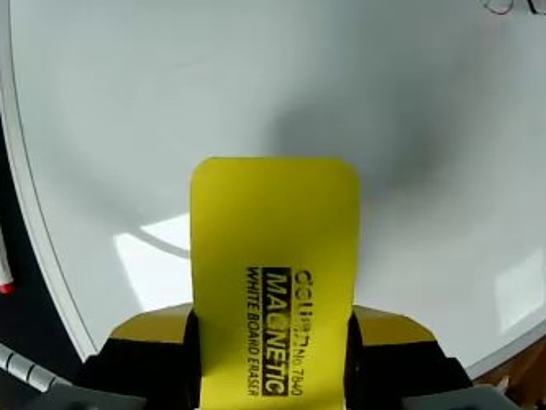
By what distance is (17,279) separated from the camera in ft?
0.65

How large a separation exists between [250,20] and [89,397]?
0.19 metres

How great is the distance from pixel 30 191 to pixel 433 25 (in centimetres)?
27.9

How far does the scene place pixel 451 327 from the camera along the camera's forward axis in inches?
8.17

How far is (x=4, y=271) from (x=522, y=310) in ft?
1.26

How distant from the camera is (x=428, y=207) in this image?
0.19m

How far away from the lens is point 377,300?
0.20m

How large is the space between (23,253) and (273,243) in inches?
8.04

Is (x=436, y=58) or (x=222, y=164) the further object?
(x=436, y=58)

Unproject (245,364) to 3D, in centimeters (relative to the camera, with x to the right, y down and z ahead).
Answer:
(-0.8, 4.7, 9.3)

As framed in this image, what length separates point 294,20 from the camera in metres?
0.17

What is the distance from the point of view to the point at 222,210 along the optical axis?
0.09 m

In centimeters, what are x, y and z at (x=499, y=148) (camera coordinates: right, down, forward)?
(14.8, -3.2, 18.9)

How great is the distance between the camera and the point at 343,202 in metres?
0.09

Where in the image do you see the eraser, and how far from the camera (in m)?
[274, 300], 0.092 m

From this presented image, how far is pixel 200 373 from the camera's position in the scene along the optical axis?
0.09m

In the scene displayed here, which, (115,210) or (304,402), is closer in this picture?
(304,402)
